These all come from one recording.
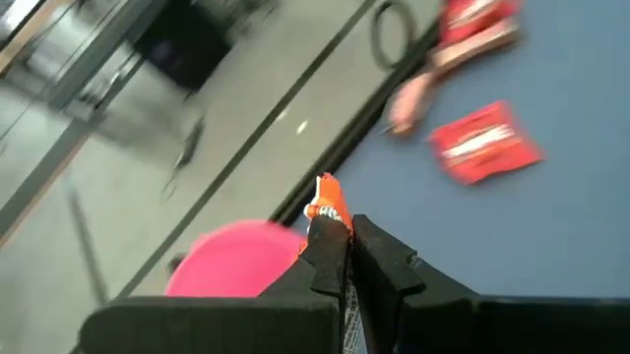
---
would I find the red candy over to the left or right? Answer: right
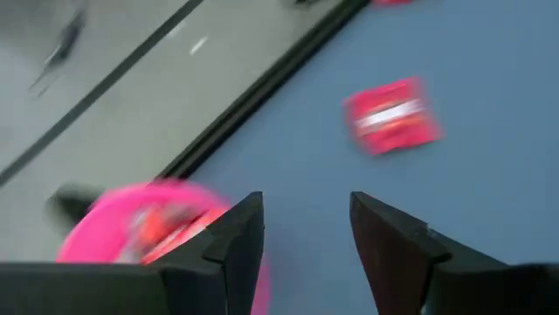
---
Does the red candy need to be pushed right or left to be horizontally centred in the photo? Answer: left
